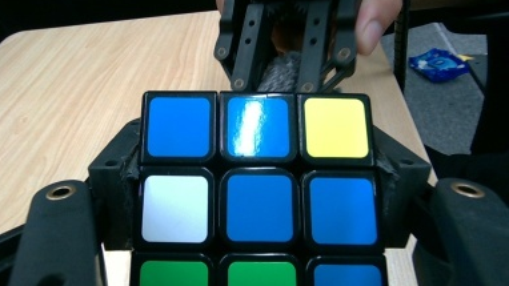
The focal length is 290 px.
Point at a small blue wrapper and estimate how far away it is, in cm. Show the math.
Position in the image: (441, 63)
Edges: (419, 73), (458, 57)
Apparent size = sqrt((458 - 419)^2 + (73 - 57)^2) = 42 px
Actual size ≈ 19.8 cm
Distance = focal length * actual size / apparent size = 290 * 19.8 / 42 = 136.7 cm
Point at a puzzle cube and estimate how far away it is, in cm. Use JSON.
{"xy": [253, 198], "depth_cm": 7.4}
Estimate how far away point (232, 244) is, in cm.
7.2
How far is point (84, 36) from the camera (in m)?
0.48
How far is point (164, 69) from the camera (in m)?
0.37
